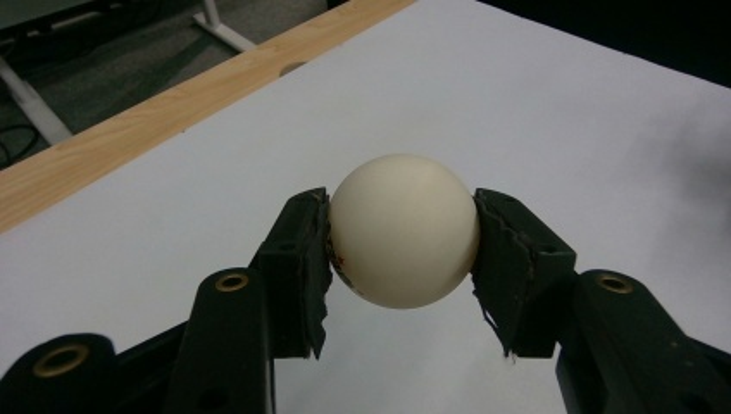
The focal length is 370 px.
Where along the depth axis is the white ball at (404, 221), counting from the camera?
8.8cm

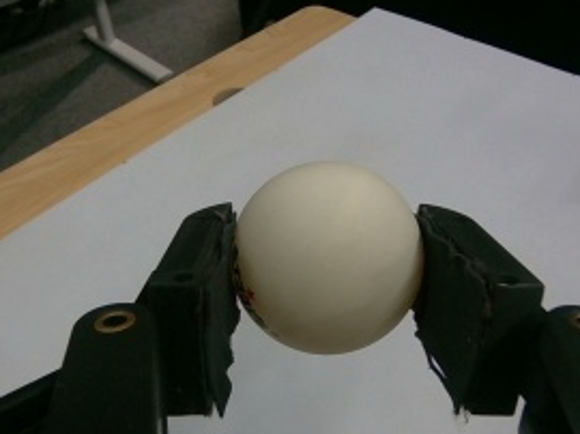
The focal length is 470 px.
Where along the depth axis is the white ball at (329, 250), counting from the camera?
8.9cm

